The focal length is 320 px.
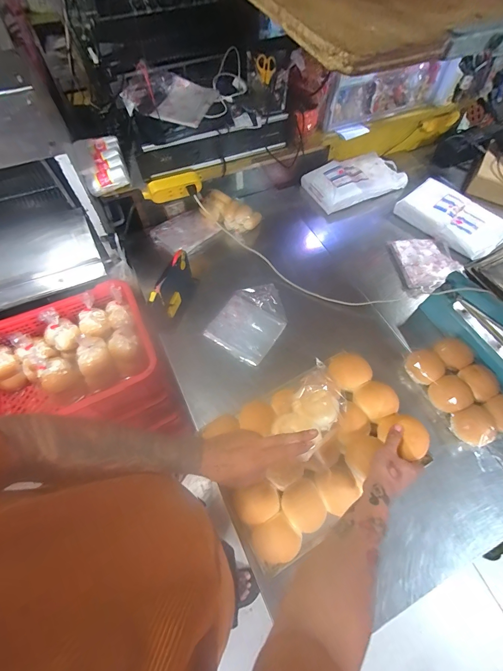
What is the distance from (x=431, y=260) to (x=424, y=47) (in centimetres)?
93.1

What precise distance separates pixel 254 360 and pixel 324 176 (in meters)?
0.748

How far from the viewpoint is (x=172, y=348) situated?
0.938 m

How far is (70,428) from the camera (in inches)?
15.62

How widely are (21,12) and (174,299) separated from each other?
1688 millimetres

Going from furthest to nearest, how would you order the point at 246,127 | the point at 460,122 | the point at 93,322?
1. the point at 460,122
2. the point at 93,322
3. the point at 246,127

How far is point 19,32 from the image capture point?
147.4 cm

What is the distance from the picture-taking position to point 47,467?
380 mm

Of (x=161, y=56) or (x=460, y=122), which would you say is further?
(x=460, y=122)

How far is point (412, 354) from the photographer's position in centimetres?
81.9

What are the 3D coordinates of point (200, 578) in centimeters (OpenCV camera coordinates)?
(-5.9, 28.2, 36.8)

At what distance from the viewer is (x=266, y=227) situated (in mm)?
1299

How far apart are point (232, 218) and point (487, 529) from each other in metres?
1.040

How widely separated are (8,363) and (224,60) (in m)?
1.058

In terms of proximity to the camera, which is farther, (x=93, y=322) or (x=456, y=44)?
(x=93, y=322)

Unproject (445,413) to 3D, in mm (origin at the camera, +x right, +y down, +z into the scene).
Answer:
(477, 191, 780)

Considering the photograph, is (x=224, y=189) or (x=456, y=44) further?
(x=224, y=189)

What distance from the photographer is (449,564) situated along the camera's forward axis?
25.58 inches

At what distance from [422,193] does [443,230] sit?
0.164 m

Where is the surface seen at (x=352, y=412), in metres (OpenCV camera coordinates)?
(0.200, 0.153, 0.629)

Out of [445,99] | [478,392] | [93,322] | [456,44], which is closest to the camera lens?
[456,44]

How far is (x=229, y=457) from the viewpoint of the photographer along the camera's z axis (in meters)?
0.477

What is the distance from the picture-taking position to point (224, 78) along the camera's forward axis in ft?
2.946
